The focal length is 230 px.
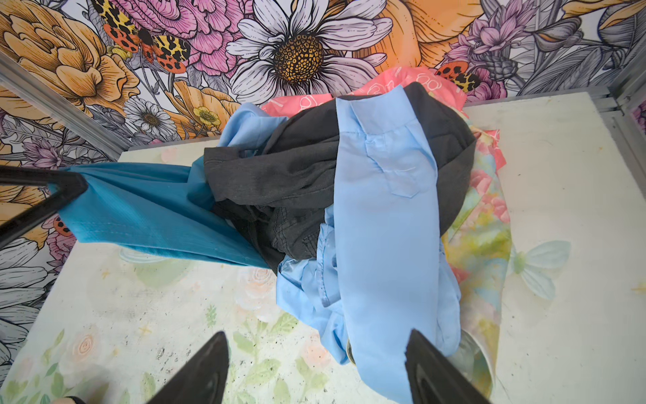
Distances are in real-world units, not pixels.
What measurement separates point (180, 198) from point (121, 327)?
0.359m

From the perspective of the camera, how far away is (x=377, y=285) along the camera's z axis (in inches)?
7.36

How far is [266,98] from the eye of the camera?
0.511 meters

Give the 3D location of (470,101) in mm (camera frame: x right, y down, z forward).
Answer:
(318, -217, 466)

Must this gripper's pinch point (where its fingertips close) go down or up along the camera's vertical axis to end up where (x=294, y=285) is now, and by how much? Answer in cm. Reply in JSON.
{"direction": "down", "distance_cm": 4.9}

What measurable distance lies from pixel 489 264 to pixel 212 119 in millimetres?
633

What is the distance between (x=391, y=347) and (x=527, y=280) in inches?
10.66

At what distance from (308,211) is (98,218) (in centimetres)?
20.5

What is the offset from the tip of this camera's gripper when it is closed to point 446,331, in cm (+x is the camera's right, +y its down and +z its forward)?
(10.4, 3.8, 8.5)

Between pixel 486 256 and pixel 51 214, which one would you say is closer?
pixel 51 214

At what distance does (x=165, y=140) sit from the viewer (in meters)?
0.678

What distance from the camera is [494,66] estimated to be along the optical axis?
0.402m

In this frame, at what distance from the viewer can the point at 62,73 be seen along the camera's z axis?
507mm

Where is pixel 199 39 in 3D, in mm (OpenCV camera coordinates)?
(-217, -301, 418)

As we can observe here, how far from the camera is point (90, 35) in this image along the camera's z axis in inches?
16.97

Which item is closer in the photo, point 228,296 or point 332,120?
point 332,120

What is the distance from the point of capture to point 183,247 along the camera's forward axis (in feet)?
0.739

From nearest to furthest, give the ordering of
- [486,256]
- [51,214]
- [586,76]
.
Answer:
[51,214] → [486,256] → [586,76]

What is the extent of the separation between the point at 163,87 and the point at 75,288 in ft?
1.533

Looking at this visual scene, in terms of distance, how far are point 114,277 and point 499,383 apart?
0.702 meters

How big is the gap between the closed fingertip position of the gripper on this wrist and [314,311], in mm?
242

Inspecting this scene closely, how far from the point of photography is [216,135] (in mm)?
633

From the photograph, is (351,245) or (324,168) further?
(324,168)

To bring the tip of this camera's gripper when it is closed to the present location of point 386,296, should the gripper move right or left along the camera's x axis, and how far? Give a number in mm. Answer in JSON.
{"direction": "right", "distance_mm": 57}

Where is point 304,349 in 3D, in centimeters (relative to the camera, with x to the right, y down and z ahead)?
(-1.9, 19.2, 34.2)

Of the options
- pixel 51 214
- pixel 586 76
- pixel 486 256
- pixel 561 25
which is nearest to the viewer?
pixel 51 214

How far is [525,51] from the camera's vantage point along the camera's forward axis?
37.8cm
